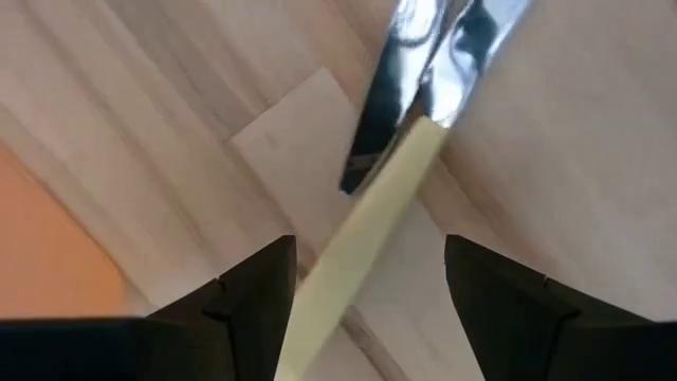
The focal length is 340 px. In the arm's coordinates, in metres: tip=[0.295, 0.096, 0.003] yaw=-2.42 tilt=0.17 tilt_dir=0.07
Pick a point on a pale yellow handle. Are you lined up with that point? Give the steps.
Pale yellow handle: at (325, 294)
Going straight down, the gripper lands at: (374, 238)
Gap right in the image ≈ -0.018 m
Gap up in the image ≈ -0.020 m
Image right, in the arm's axes = (cos(yaw), sin(yaw)) = (cos(-2.42), sin(-2.42)) = (-0.751, -0.661)
Image up, in the arm's axes = (-sin(yaw), cos(yaw)) = (0.661, -0.751)
Move = gap right × image right + gap up × image up = -0.018 × (-0.751, -0.661) + (-0.020) × (0.661, -0.751) = (0.000, 0.027) m
Goal = tip + move = (0.295, 0.096) + (0.000, 0.027) = (0.295, 0.123) m
Distance to move = √(0.000² + 0.027²) = 0.027 m
Lined up (within 0.02 m)? 0.027 ≥ 0.02, so no
